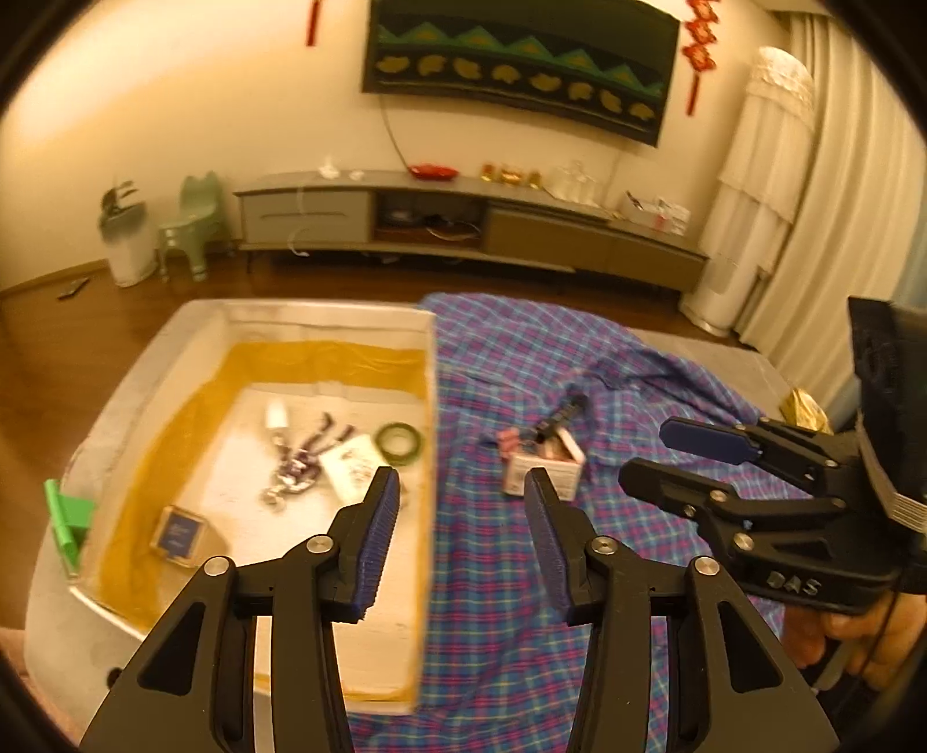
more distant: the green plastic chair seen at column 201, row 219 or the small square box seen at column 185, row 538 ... green plastic chair
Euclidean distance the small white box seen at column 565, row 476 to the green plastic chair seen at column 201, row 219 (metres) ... 1.910
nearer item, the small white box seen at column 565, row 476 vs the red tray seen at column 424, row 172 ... small white box
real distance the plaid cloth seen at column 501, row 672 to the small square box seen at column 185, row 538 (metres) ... 0.253
